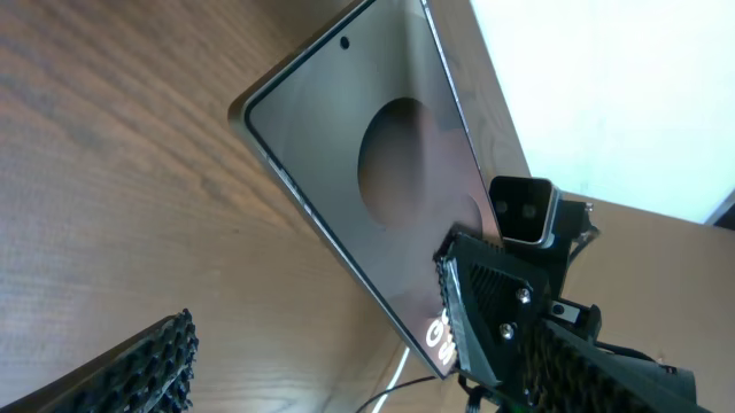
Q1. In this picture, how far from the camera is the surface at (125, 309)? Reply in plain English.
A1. It's roughly 24.7 cm from the lens.

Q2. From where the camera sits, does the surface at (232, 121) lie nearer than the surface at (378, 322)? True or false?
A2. true

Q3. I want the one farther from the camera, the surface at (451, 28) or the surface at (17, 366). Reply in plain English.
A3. The surface at (451, 28), by depth.

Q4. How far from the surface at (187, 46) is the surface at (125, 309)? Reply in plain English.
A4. Around 17.6 cm.

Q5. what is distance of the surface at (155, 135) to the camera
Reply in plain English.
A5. The surface at (155, 135) sits about 23.0 cm away.

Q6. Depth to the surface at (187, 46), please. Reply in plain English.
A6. Depth: 22.9 cm.

